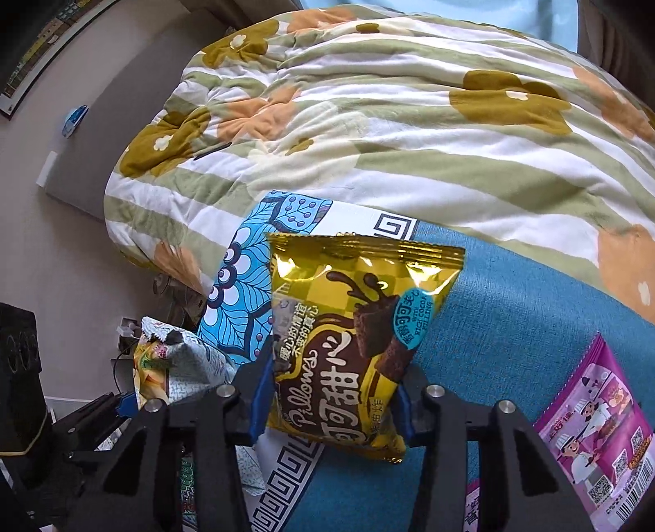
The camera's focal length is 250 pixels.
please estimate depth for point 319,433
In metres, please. 0.099
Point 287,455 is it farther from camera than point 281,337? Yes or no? Yes.
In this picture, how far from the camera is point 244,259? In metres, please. 0.174
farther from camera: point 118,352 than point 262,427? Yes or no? Yes.
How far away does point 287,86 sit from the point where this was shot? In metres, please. 0.510
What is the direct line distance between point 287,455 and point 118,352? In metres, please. 1.179
